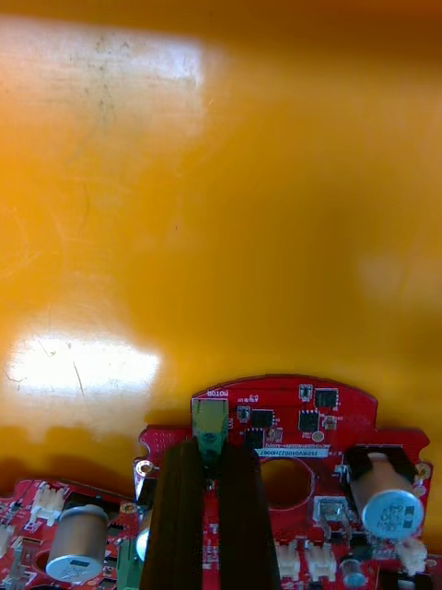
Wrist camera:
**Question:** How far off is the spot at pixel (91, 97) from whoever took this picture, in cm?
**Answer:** 7.6

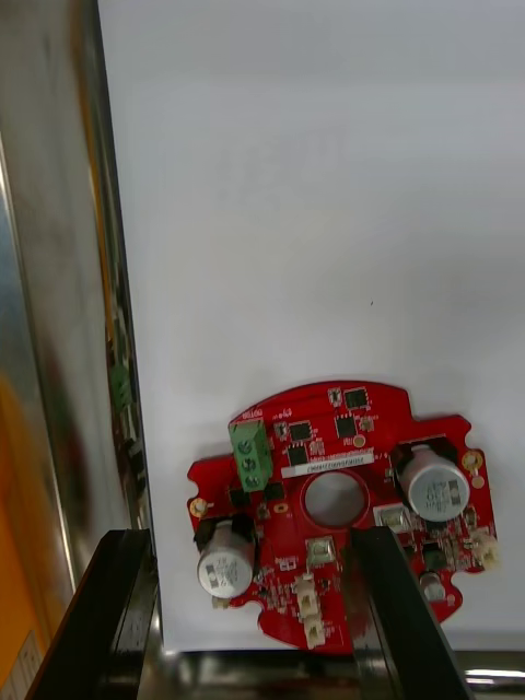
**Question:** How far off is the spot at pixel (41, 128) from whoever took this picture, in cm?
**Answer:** 9.4

